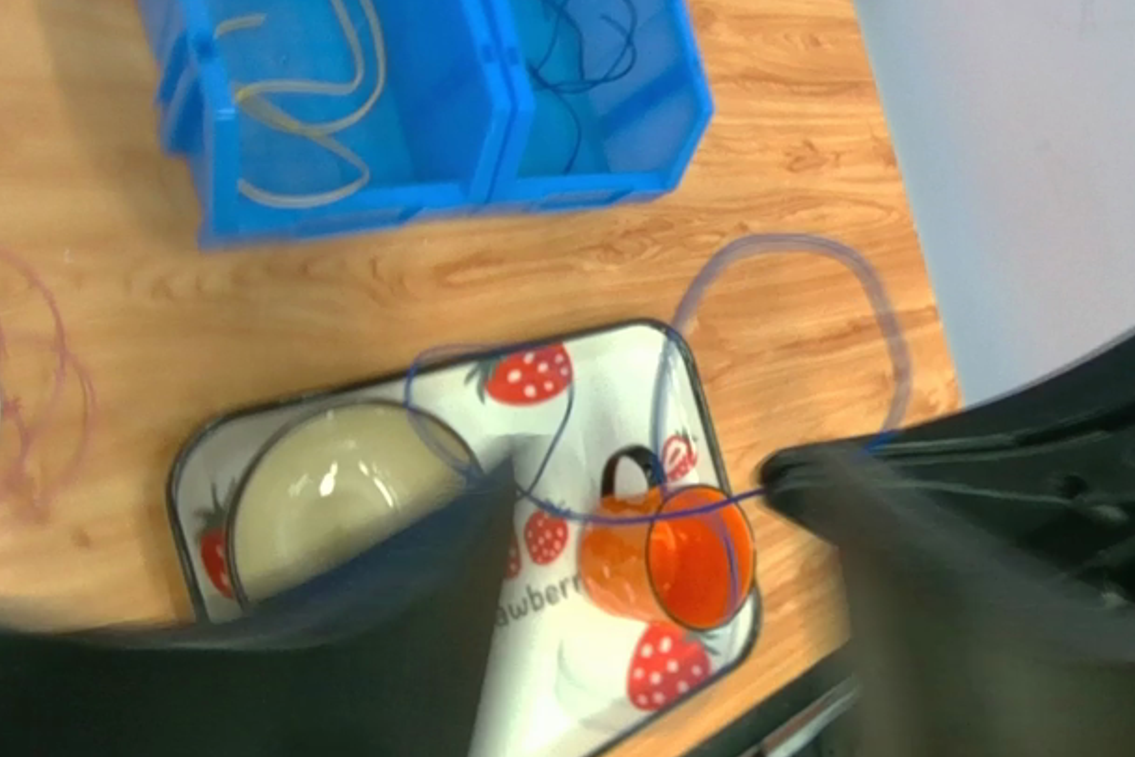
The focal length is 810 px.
1. Determine the physical width of the orange mug. Tell me briefly.
About 10.6 cm.
2. How far away does the tray located at (560, 711) sit from the point where this was shot? Tell me briefly.
Approximately 51.0 cm.
3. Now find how far the orange mug located at (681, 586) is from the tray located at (560, 711). Tell me briefly.
roughly 11.0 cm
4. Say the depth of the orange mug. Tell me briefly.
51.7 cm from the camera.
